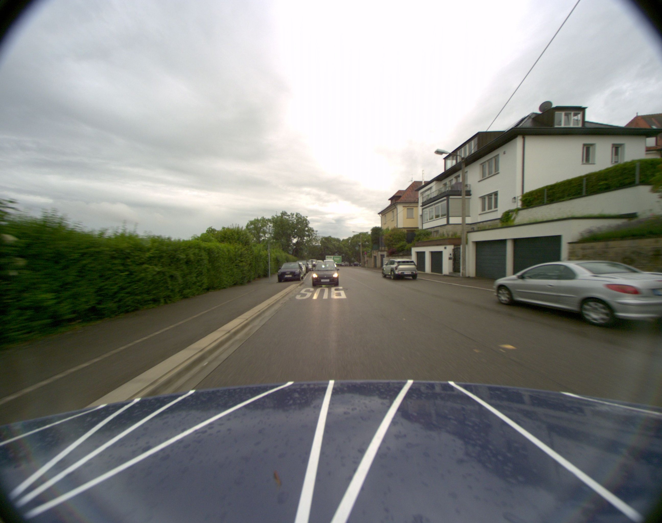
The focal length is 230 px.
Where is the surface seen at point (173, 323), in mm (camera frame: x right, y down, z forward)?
(-4105, 1518, 5993)

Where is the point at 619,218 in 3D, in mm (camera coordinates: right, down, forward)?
(12454, -1983, 10074)

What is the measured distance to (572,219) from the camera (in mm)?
9912

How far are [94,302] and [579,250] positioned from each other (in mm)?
15803

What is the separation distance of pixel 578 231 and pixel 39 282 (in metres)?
16.4

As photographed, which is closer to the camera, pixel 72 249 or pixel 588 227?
pixel 72 249

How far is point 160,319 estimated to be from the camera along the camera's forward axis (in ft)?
21.2

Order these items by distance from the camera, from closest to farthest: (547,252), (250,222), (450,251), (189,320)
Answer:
(189,320), (547,252), (450,251), (250,222)

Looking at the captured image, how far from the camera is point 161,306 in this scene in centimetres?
757

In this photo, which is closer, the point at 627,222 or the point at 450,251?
the point at 627,222

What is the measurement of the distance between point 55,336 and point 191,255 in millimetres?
4834

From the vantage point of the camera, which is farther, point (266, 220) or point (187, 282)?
point (266, 220)

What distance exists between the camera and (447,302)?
8848 millimetres

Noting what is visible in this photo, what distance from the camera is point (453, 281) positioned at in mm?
15509

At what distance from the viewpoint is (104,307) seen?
233 inches

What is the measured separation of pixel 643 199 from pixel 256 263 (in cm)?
2177

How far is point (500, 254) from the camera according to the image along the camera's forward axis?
530 inches

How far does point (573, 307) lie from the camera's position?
525cm

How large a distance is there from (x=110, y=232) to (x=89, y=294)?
2350 mm

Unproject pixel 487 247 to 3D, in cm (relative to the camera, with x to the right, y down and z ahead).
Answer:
(971, -104, 1454)

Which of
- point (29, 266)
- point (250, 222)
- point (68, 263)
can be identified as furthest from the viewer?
point (250, 222)

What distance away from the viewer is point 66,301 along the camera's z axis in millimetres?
4788

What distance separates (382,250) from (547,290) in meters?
31.9
